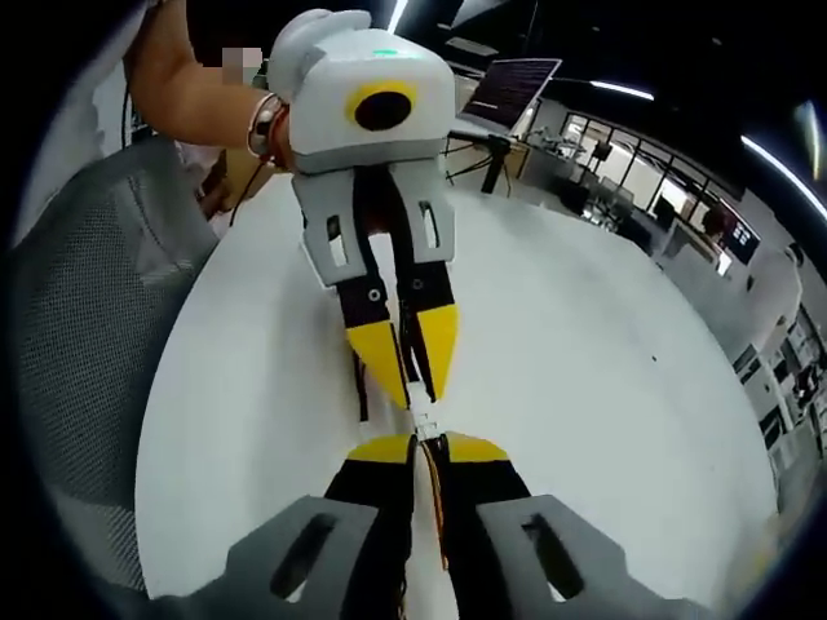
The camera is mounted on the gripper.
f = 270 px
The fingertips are 2.1 inches off the table.
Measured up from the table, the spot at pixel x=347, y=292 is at 3.6 inches.
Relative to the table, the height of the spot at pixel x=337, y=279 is 3.7 inches.
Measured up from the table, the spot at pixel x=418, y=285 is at 3.7 inches.
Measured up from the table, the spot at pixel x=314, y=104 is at 6.7 inches.
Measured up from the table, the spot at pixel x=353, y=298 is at 3.5 inches.
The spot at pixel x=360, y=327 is 3.2 inches above the table.
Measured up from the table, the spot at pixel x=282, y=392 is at 0.0 inches.
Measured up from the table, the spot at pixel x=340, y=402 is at 0.0 inches.
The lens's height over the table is 6.9 inches.
